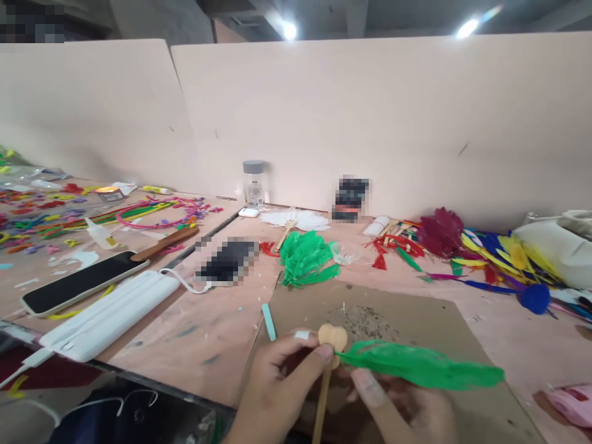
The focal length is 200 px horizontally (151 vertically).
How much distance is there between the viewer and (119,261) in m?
0.501

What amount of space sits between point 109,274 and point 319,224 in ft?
1.893

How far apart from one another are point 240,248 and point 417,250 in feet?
1.404

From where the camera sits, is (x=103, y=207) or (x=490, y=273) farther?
(x=103, y=207)

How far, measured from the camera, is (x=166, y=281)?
1.101 feet

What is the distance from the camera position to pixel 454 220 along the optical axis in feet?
1.733

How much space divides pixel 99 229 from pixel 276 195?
0.454 metres

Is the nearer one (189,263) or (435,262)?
(189,263)

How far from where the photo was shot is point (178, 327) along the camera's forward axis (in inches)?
11.12

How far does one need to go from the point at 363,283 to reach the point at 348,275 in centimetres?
3.5

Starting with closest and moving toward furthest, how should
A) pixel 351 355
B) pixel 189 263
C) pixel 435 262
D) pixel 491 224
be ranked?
1. pixel 351 355
2. pixel 189 263
3. pixel 435 262
4. pixel 491 224

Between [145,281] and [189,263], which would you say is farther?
[189,263]

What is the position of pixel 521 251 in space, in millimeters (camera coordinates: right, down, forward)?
(524, 92, 461)

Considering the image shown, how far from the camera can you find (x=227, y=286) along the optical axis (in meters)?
0.358

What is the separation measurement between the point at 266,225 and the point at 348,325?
0.369 m

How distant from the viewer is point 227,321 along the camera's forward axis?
0.294 meters

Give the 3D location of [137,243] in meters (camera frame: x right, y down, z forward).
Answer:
(-0.385, 0.069, 0.473)

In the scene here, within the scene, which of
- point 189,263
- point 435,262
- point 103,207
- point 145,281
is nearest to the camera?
point 145,281

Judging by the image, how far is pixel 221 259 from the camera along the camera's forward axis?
42.7 cm

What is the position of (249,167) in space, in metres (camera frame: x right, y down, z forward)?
(-0.129, -0.200, 0.548)

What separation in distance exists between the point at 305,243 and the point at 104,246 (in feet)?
1.487

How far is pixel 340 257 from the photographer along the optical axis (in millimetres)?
441

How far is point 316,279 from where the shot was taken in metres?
0.388
